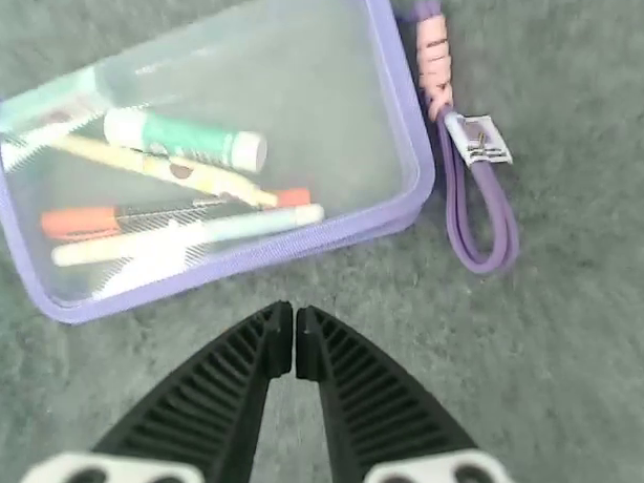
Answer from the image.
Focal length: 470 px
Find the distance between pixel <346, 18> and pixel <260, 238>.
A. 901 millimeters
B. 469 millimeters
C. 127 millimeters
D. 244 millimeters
C. 127 millimeters
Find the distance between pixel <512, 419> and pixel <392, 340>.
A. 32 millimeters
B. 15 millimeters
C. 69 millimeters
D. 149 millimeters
C. 69 millimeters
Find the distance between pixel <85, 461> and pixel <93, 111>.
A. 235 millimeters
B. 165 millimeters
A. 235 millimeters
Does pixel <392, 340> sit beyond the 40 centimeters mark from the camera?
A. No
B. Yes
A. No
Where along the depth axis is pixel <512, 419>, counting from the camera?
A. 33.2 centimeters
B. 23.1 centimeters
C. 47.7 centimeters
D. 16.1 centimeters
B. 23.1 centimeters
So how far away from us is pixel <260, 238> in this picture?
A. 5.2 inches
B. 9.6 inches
B. 9.6 inches
